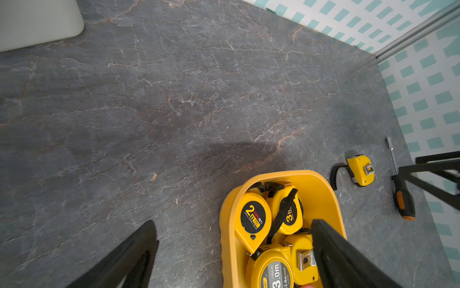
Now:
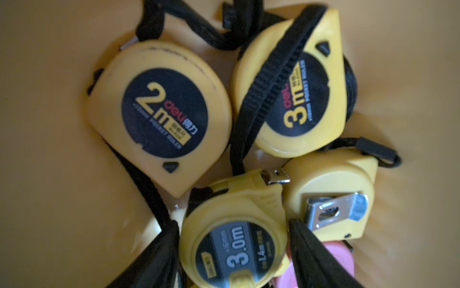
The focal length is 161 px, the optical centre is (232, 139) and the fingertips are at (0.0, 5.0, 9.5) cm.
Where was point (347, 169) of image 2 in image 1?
[306, 238]
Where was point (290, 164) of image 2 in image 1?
[286, 238]
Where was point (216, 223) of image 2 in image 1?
[269, 262]
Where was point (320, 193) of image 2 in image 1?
[300, 249]
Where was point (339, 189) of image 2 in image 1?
[305, 248]
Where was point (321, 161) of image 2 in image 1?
[298, 236]
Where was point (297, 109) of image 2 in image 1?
[289, 215]
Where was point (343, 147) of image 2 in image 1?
[303, 232]
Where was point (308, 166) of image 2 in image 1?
[295, 239]
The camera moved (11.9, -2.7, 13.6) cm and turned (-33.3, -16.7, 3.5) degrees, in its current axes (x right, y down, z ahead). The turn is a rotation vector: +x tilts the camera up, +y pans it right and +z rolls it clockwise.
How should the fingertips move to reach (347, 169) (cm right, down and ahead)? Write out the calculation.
In image 1: (306, 238)
Lens distortion: small, but non-square pixels can throw off triangulation
Depth ≈ 8.8 cm
Right of the camera = (x - centre x) * depth / focal length = (347 - 232) * 8.8 / 161 = 6.3 cm
Down from the camera = (y - centre y) * depth / focal length = (169 - 139) * 8.8 / 161 = 1.6 cm
From the fingertips = (right, down, depth) - fingertips = (6.3, 1.6, 8.8) - (0.0, 5.0, 9.5) = (6.3, -3.4, -0.7) cm
Would the fingertips close on that exact spot? no
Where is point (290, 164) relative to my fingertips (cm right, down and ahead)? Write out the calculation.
In image 1: (286, 238)
Lens distortion: small, but non-square pixels can throw off triangulation
Depth ≈ 10.1 cm
Right of the camera ≈ 3.6 cm
Down from the camera ≈ 1.4 cm
From the fingertips = (right, down, depth) - fingertips = (3.6, 1.4, 10.1) - (0.0, 5.0, 9.5) = (3.6, -3.6, 0.6) cm
Would the fingertips close on that exact spot? no
